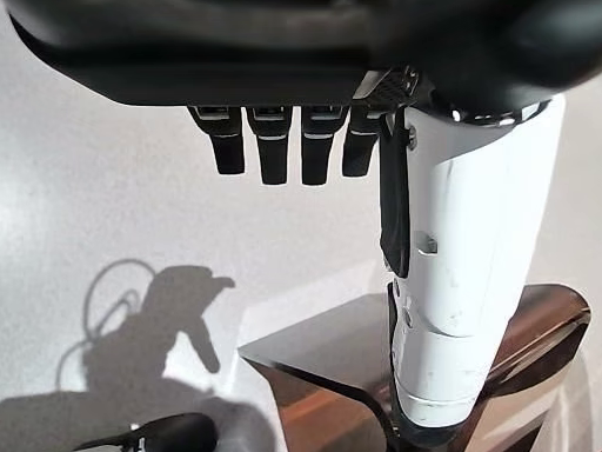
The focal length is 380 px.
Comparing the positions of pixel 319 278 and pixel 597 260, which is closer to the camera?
pixel 319 278

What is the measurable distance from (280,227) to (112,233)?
0.924ft

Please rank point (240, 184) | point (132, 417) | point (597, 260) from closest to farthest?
point (132, 417) < point (240, 184) < point (597, 260)

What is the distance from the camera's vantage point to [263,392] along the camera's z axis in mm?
588

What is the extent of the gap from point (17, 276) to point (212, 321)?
0.277m

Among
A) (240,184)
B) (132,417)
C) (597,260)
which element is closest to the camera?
(132,417)

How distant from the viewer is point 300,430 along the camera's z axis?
58.1 cm

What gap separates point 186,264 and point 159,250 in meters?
0.048

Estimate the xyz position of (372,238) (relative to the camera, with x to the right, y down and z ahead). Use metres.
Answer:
(0.143, 0.025, 0.775)

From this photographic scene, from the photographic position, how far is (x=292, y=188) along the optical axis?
0.757 m

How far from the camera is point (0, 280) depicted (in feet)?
1.707

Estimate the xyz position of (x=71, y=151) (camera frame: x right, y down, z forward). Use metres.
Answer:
(-0.382, -0.124, 0.624)

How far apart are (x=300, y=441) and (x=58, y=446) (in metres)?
0.317

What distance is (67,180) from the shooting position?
0.603 m

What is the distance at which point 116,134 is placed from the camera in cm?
66.8

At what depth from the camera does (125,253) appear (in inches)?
23.37

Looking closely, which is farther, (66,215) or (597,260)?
(597,260)

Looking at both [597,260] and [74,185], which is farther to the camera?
[597,260]

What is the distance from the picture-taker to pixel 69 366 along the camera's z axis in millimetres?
515

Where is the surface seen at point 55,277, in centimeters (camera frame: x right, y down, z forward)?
(-35.1, 7.3, 54.6)

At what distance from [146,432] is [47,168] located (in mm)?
421

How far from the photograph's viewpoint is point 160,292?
1.936 ft

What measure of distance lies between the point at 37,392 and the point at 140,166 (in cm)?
36.1
